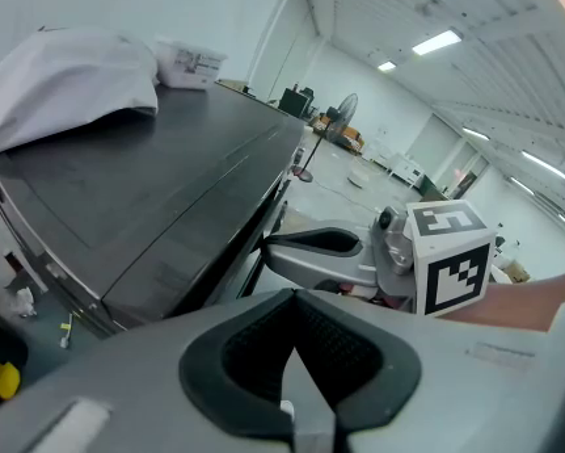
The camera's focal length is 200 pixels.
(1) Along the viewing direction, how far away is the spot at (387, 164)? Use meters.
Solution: 5.162 m.
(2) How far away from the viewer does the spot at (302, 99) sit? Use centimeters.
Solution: 266.2 cm.
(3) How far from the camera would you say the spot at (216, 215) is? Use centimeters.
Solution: 14.5 cm.
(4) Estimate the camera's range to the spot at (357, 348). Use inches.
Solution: 2.7 in.
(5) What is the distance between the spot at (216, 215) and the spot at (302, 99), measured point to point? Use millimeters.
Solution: 3208 mm.
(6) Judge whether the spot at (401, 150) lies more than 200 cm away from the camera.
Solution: Yes.
